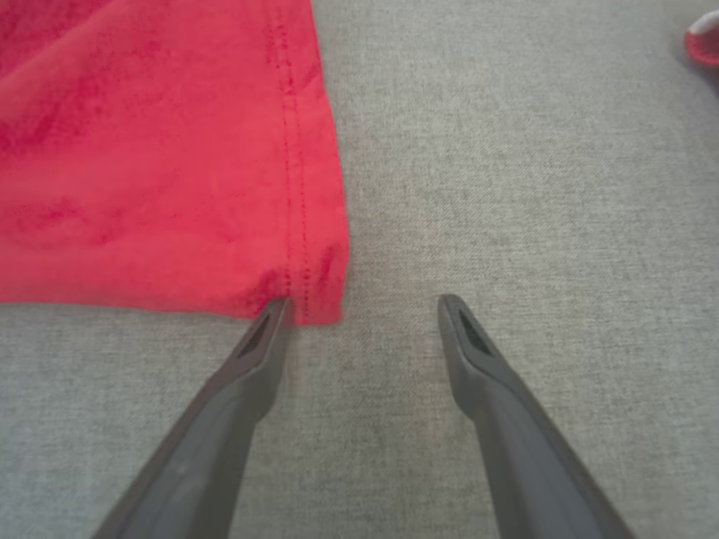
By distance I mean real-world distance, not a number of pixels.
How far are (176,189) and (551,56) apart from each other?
0.555 ft

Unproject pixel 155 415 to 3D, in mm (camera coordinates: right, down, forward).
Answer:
(-59, 42, 105)

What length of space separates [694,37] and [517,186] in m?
0.122

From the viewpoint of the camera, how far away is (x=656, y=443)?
0.098 meters

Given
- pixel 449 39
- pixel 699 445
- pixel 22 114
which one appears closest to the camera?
pixel 699 445

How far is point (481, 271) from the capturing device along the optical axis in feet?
0.393

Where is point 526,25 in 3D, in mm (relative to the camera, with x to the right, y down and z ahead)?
(81, -118, 177)

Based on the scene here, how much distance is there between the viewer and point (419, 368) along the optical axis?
0.108 meters

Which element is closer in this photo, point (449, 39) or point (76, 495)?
point (76, 495)

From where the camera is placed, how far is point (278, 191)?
12.8 centimetres

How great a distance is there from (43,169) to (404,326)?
13.9 cm

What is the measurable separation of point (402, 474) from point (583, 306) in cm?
7.8

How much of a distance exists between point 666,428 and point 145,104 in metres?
0.210

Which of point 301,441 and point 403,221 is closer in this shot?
point 301,441

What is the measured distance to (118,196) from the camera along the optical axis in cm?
12.9

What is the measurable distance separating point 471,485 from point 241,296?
87 millimetres

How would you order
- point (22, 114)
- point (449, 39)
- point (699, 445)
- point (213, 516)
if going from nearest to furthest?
point (213, 516) → point (699, 445) → point (22, 114) → point (449, 39)

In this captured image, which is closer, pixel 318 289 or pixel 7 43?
pixel 318 289

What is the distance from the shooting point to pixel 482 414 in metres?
0.075

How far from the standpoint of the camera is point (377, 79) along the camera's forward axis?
158 millimetres

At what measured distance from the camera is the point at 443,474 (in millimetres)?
97

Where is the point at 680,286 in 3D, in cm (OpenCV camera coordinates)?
(10.9, 0.5, 11.6)

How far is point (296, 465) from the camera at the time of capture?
0.100m
